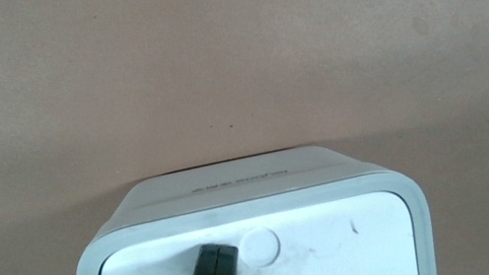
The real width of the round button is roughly 1.6 cm.
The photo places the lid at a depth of 15.7 cm.
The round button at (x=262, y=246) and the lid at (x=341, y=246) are 3.2 cm apart.
